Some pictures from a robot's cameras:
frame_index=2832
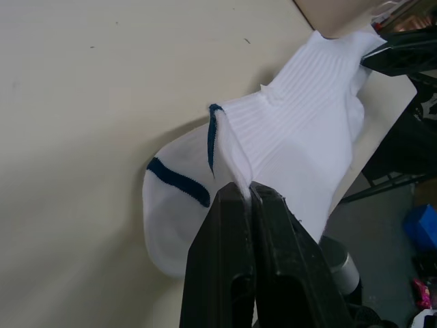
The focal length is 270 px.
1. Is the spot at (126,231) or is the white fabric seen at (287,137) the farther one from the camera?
The white fabric seen at (287,137)
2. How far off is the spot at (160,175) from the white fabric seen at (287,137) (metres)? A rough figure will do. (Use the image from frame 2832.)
Roughly 0.08 meters
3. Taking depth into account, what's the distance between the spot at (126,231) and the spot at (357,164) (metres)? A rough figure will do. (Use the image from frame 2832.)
Roughly 0.25 meters
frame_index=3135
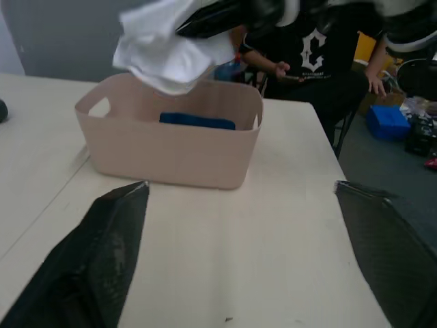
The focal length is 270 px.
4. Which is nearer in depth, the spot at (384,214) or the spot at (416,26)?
The spot at (384,214)
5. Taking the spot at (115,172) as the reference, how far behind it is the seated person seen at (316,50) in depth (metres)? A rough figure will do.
Roughly 0.57 meters
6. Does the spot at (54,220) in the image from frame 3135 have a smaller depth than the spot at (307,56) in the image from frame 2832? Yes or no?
No
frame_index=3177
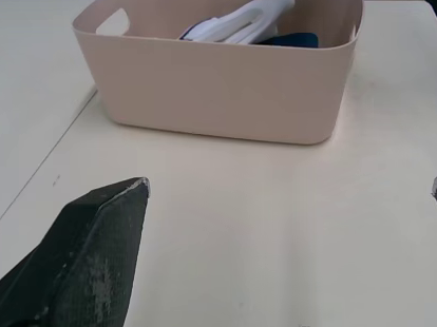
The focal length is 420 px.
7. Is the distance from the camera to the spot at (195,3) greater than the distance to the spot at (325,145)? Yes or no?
Yes
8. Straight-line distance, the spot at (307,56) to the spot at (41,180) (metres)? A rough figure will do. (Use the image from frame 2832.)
Roughly 0.17 meters
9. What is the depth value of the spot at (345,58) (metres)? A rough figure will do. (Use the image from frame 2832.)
Roughly 0.19 meters
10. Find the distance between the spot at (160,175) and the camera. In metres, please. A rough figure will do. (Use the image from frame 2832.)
Roughly 0.14 meters
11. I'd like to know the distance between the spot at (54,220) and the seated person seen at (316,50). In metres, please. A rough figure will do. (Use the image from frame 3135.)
Roughly 0.94 meters
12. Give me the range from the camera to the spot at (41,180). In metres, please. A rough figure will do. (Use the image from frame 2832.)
Roughly 0.11 meters
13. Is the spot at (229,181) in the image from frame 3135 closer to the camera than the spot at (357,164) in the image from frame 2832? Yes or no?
No
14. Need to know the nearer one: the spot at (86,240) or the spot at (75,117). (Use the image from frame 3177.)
The spot at (86,240)
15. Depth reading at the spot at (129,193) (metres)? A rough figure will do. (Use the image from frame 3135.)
Roughly 0.08 meters
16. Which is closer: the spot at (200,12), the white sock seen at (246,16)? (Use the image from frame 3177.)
The white sock seen at (246,16)
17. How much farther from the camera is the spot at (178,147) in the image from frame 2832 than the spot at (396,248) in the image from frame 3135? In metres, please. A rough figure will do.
0.08 meters
